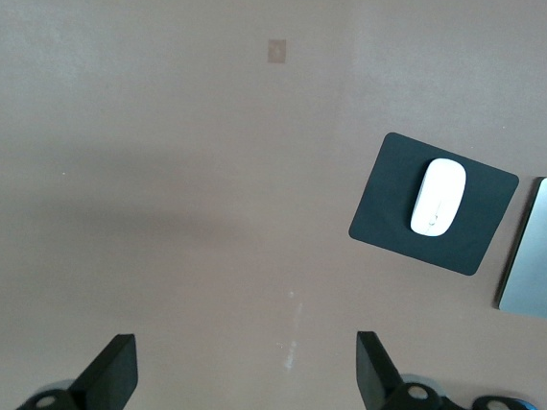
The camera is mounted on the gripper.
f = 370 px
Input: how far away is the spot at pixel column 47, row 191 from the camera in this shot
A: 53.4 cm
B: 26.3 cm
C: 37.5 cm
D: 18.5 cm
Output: A
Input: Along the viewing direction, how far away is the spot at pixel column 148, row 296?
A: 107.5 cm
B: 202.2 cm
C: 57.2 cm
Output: C
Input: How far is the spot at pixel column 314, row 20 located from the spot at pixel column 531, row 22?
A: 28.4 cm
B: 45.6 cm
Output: A
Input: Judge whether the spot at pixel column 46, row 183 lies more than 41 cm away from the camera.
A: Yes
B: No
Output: A
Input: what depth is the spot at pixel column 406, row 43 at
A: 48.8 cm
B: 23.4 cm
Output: A
